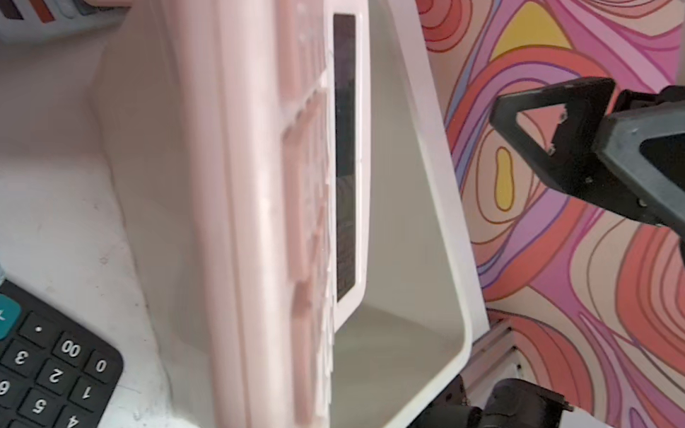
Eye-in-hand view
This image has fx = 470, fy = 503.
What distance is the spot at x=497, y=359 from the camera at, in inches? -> 29.1
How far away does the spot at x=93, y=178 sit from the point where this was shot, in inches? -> 12.5
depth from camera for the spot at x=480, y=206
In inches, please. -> 31.9
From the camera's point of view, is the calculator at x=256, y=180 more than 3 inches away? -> no
